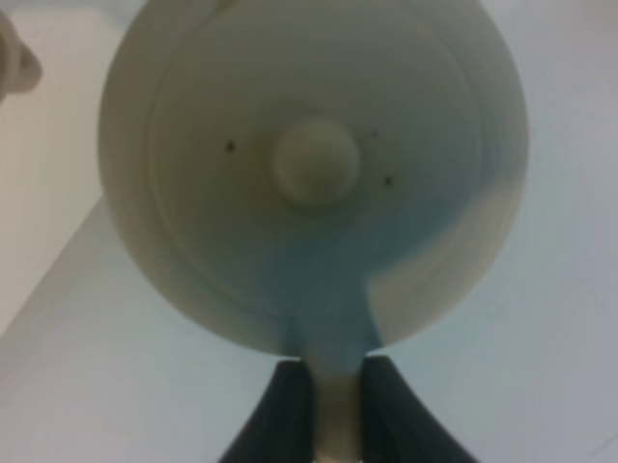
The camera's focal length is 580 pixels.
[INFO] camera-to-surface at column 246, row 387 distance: 40.8 cm
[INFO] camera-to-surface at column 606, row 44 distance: 28.4 cm
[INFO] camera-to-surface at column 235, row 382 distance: 40.9 cm
